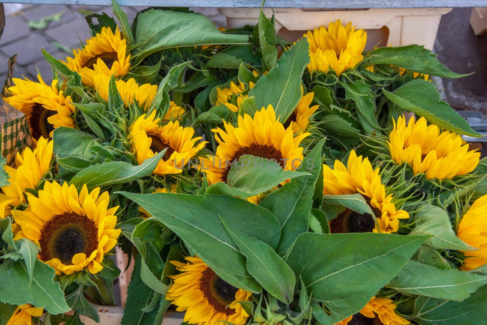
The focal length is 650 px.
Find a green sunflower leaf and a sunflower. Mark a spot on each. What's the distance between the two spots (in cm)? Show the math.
Green sunflower leaf: at (211, 230), depth ≈ 69.8 cm
Sunflower: at (253, 144), depth ≈ 80.8 cm
Gap in the image plane ≈ 10.5 cm
Depth gap = 80.8 - 69.8 = 11.0 cm
Total distance = sqrt(gap in the image plane^2 + depth gap^2) = sqrt(10.5^2 + 11.0^2) = 15.2 cm
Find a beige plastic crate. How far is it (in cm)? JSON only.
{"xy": [364, 19], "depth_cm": 97.5}
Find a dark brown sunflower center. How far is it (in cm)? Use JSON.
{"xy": [255, 152], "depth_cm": 80.5}
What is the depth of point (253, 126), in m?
0.799
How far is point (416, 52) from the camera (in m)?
0.936
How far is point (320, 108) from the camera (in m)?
0.905
